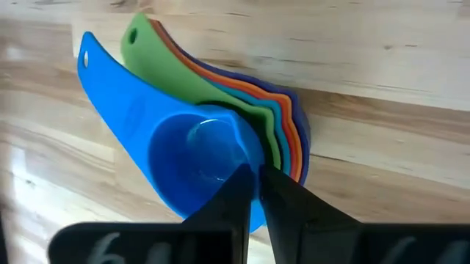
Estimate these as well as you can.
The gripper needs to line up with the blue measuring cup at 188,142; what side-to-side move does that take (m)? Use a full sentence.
The off-center distance of the blue measuring cup at 188,142 from the gripper centerline is 0.036 metres left.
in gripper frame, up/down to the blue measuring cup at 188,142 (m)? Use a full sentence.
The gripper-frame vertical offset from the gripper line to the blue measuring cup at 188,142 comes out to 0.007 metres up.
